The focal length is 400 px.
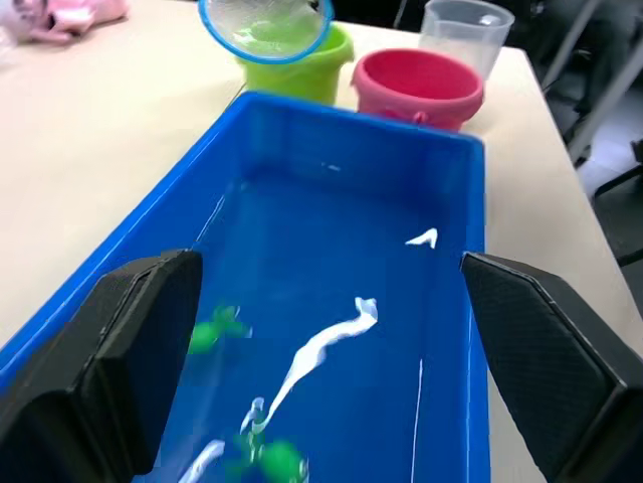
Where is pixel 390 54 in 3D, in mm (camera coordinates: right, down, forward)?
(62, -168, 351)

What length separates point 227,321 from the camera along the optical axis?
0.22 m

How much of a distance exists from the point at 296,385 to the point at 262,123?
19.1 centimetres

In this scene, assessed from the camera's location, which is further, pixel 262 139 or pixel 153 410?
pixel 262 139

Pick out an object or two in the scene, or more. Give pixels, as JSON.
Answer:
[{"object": "cup", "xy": [465, 28]}]

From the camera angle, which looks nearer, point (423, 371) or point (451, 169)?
point (423, 371)

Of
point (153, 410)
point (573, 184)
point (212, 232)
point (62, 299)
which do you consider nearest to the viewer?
point (153, 410)

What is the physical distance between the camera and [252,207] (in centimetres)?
30.0

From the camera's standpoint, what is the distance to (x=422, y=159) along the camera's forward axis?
28.7cm

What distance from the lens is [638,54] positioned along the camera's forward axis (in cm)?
95.2

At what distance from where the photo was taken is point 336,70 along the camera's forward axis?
1.100 feet

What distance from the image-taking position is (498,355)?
3.19 inches

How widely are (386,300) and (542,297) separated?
0.17 meters

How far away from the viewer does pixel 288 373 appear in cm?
20.0

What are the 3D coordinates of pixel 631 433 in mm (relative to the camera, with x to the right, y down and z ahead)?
(44, 27, 55)

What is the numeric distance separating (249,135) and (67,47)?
1.415ft

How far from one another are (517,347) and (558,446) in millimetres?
17

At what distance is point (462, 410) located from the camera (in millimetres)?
142
